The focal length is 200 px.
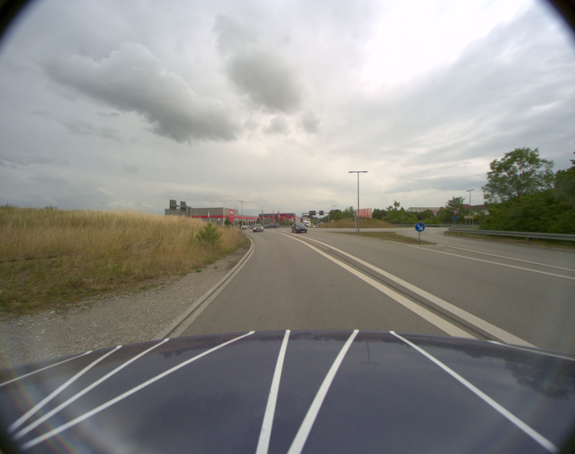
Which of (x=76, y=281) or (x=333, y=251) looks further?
(x=333, y=251)

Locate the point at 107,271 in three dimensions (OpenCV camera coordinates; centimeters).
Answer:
(-500, 118, 559)

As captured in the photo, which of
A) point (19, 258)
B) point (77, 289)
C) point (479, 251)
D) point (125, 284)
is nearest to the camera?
point (77, 289)

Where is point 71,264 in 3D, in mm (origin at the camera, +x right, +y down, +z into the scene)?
(-5741, 943, 5351)

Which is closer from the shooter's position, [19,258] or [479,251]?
[19,258]

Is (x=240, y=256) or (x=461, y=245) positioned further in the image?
(x=461, y=245)

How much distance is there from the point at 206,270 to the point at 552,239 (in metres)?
18.2

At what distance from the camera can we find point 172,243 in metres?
8.52

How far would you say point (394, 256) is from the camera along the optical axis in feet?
30.8

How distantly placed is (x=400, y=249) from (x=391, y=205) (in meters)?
68.1

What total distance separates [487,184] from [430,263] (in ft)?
81.7

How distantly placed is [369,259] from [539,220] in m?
14.1

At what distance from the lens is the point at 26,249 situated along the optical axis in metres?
5.83

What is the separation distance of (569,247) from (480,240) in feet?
20.3

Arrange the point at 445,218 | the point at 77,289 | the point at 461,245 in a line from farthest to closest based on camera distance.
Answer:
the point at 445,218
the point at 461,245
the point at 77,289

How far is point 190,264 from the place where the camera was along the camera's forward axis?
7.68 m

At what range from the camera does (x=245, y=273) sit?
7.37 meters

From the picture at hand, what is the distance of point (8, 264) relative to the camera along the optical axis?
5.39 meters

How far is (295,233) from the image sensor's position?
29.1 m

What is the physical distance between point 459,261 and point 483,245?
319 inches

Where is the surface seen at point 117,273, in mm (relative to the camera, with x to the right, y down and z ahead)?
(-4669, 1206, 5513)

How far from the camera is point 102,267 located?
574cm

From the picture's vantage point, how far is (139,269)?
585 cm
